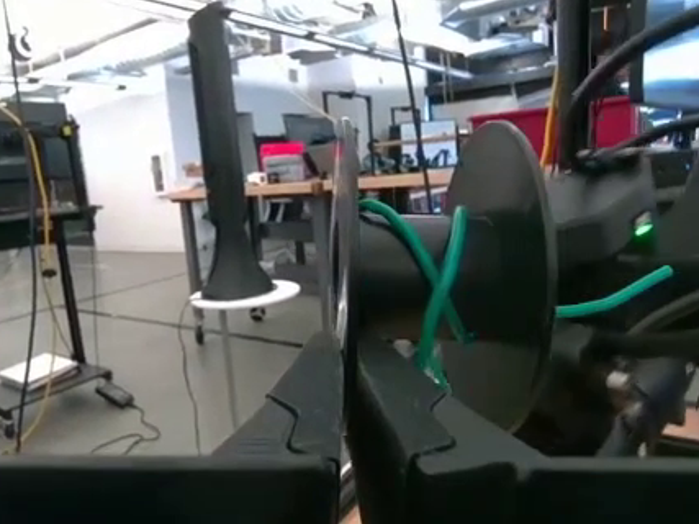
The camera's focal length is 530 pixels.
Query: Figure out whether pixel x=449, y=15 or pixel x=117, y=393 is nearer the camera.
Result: That would be pixel x=117, y=393.
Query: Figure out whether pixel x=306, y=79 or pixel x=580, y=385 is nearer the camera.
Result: That would be pixel x=580, y=385.
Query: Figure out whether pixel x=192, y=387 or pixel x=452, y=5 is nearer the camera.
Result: That would be pixel x=192, y=387.
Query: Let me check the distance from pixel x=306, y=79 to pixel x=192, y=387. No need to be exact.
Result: Roughly 376 cm.
